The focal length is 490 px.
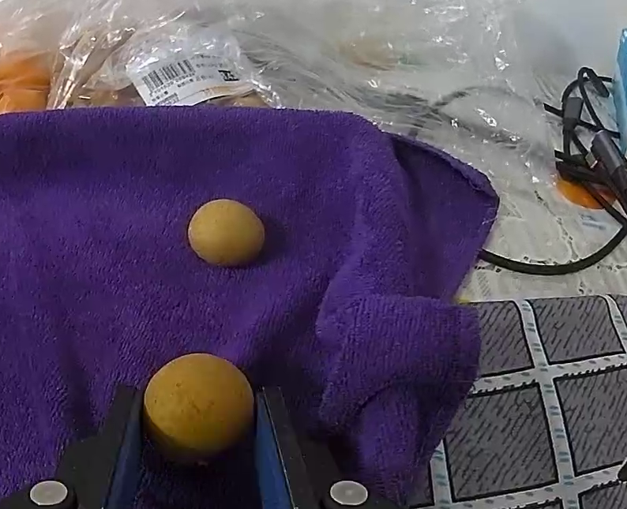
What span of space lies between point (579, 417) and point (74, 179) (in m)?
0.214

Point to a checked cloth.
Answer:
(624, 412)

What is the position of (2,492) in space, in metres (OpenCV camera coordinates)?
(-0.084, 0.068, 0.104)

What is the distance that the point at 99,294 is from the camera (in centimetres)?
15.6

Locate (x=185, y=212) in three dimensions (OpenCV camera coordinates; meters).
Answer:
(-0.049, -0.016, 0.182)

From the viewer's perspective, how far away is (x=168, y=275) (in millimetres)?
163

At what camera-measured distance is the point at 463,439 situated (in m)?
0.136

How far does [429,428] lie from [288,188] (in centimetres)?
10.5

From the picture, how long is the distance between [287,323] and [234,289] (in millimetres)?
23

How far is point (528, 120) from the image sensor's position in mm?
247

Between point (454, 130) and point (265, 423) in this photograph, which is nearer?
point (265, 423)

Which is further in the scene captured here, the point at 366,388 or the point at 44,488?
the point at 366,388

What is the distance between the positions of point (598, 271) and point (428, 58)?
145 mm

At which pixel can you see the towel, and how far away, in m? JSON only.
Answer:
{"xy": [0, 309], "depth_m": 0.148}

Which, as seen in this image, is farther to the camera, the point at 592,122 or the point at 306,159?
the point at 592,122

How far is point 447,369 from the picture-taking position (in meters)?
0.102

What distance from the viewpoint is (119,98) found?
200 mm

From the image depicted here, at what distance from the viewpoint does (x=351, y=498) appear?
7.7 cm

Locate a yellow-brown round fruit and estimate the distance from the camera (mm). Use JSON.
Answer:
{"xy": [199, 408], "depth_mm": 105}

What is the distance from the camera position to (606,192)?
0.743 ft
